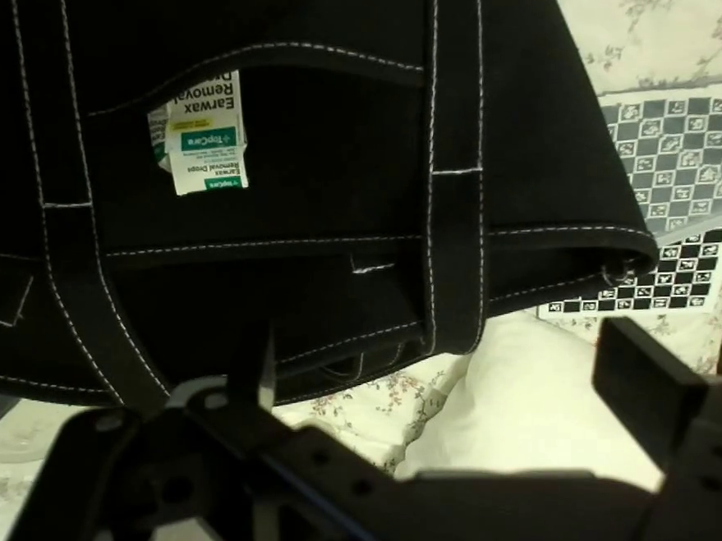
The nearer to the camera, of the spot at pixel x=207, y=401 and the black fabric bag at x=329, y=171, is the spot at pixel x=207, y=401.
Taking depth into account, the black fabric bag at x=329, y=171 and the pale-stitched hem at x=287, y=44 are 7 centimeters apart.
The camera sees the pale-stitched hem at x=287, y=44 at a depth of 29 centimeters.
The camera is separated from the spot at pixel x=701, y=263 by 71 centimeters.
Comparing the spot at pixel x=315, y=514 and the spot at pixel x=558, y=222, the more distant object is the spot at pixel x=558, y=222.
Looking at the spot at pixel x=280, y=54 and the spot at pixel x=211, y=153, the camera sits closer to the spot at pixel x=280, y=54.
